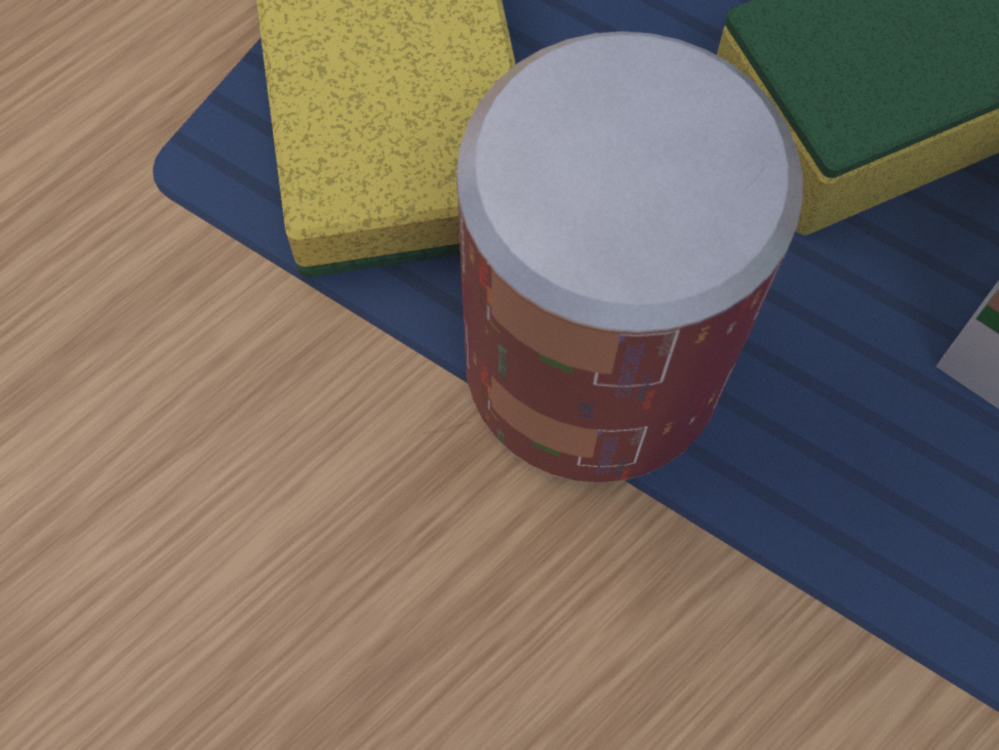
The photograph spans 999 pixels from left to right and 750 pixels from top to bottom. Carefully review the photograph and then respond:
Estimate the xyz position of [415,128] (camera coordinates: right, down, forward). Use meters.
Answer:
(-0.025, -0.072, 0.368)

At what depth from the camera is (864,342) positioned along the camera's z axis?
1.219 ft

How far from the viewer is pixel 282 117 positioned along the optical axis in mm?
369

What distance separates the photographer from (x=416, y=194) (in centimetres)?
35.9

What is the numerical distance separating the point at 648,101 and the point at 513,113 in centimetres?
2.9

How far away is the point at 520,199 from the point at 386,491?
11.9 cm

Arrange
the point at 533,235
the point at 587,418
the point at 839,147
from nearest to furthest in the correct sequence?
the point at 533,235
the point at 587,418
the point at 839,147

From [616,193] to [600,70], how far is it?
0.101ft

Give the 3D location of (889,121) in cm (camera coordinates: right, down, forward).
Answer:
(10.9, -7.1, 35.4)

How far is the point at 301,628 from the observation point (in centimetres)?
33.9

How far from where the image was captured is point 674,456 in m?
0.350

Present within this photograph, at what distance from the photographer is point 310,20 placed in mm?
382

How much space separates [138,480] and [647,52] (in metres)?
0.184

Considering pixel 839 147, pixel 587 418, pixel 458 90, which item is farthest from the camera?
pixel 458 90

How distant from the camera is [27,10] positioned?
416 mm

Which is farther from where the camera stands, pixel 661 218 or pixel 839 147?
pixel 839 147

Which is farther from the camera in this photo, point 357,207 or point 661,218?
point 357,207

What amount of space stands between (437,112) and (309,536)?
128 mm

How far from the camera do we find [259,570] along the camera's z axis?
0.345 meters

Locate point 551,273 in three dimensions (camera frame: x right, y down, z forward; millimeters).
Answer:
(11, -21, 256)

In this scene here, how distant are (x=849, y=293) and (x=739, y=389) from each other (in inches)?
1.84

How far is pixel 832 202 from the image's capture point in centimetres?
36.8
